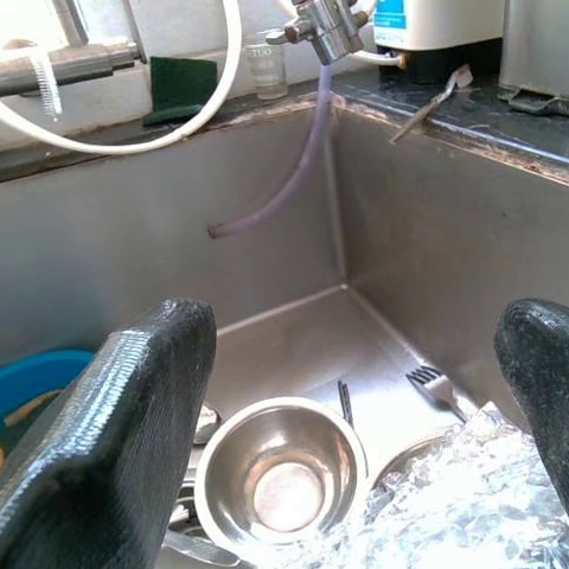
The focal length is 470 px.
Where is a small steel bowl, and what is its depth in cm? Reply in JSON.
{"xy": [280, 480], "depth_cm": 38.6}
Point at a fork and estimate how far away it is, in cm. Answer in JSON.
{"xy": [434, 384], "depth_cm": 43.1}
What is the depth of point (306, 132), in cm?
47.9
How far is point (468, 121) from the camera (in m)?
0.329
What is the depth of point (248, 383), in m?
0.478
